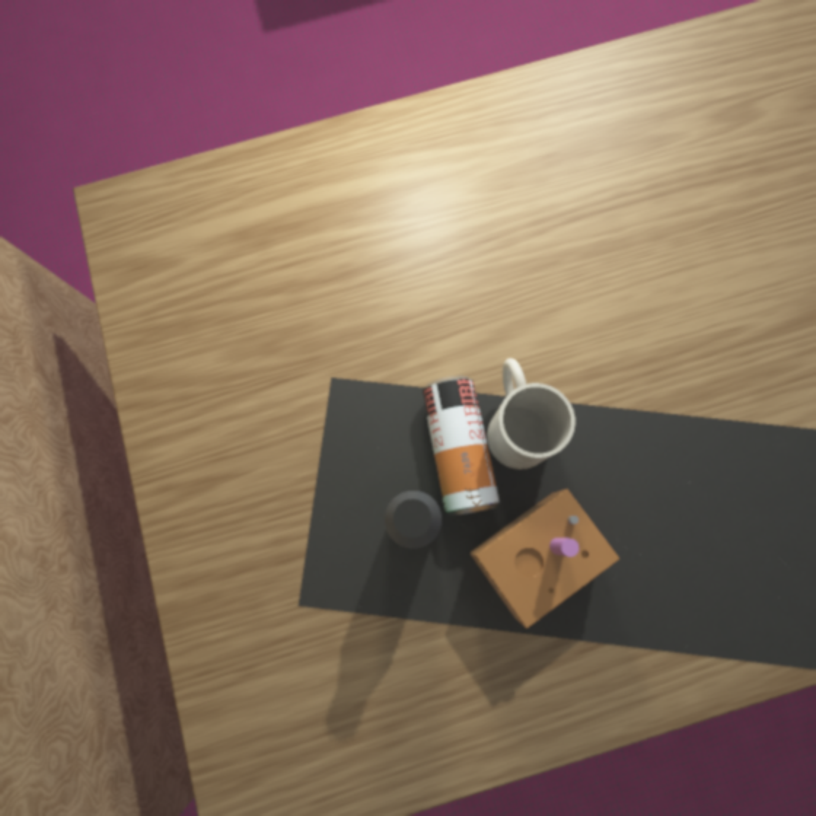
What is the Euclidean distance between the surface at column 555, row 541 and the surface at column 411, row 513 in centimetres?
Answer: 14.4
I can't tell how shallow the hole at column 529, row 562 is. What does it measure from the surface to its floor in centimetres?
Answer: 0.5
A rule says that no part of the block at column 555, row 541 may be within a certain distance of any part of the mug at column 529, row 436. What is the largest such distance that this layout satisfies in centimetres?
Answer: 3.3
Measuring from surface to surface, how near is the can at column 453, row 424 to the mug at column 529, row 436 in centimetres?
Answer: 0.6
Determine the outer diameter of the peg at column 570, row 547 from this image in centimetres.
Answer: 1.4
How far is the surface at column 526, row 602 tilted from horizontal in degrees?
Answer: 0
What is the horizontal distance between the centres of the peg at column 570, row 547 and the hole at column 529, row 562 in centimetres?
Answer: 3.0
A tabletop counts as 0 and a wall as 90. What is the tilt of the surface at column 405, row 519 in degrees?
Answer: 0
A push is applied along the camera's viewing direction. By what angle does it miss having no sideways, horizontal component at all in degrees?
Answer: 12
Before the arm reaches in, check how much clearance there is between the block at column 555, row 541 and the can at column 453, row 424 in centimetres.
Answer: 2.2
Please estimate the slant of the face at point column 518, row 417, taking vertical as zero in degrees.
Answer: 89
